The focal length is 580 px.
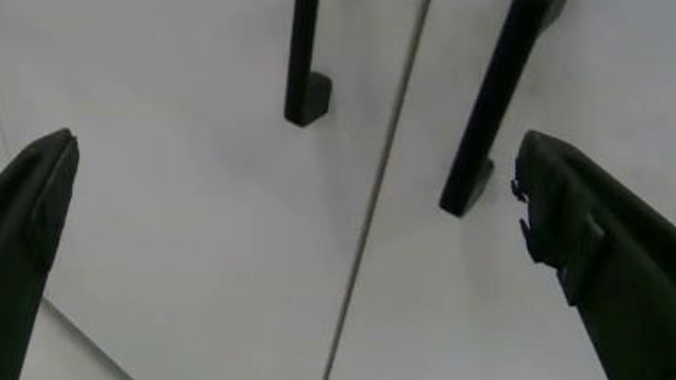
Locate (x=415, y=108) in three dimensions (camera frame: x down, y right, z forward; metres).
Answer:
(-0.034, 0.031, 0.245)

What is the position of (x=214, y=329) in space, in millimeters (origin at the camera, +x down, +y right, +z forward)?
(112, -100, 458)

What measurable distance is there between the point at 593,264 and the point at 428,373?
0.811 feet

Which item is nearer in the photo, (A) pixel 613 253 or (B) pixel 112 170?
(A) pixel 613 253

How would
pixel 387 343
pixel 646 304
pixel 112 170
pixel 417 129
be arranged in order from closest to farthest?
pixel 646 304 → pixel 417 129 → pixel 387 343 → pixel 112 170

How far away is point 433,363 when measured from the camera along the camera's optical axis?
321 millimetres

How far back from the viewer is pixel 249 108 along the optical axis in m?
0.303

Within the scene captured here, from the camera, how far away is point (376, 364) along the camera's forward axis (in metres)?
0.352

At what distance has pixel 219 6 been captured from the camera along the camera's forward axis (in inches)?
10.92

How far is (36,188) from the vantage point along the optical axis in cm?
9.4

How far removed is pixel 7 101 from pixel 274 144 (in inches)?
12.66

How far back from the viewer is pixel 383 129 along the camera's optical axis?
0.854 feet

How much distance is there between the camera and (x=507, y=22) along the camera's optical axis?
0.182 m

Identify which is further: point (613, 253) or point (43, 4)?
point (43, 4)

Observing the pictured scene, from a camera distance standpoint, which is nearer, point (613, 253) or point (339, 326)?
point (613, 253)

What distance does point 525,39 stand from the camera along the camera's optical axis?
18.1 centimetres

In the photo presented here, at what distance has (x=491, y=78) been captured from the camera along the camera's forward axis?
193 millimetres

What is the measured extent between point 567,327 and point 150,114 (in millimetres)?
261

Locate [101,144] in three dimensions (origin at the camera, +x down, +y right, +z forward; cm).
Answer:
(-3.4, -17.9, 41.6)

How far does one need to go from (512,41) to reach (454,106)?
5.4cm

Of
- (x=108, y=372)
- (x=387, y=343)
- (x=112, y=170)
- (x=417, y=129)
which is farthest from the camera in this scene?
(x=108, y=372)

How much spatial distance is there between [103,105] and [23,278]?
0.328m

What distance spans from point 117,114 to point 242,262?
13.5cm
